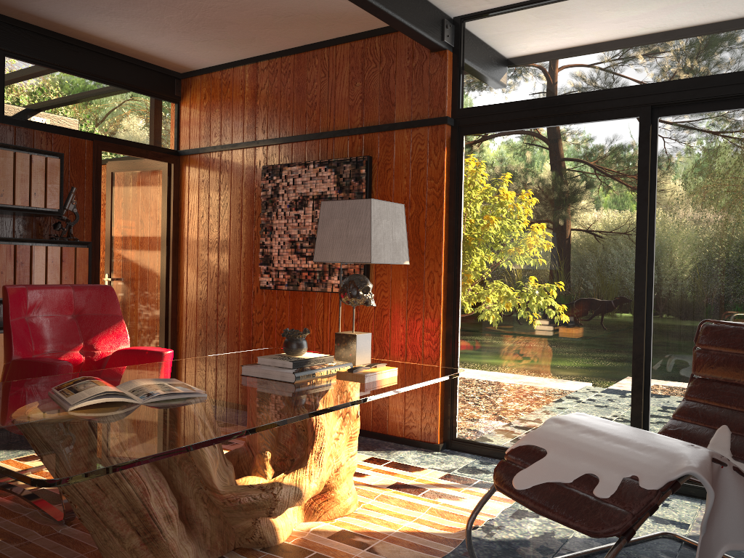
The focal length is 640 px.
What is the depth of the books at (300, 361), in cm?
263.3
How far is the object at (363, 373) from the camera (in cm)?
256.2
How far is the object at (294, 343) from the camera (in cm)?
264.8
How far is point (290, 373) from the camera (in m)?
2.601
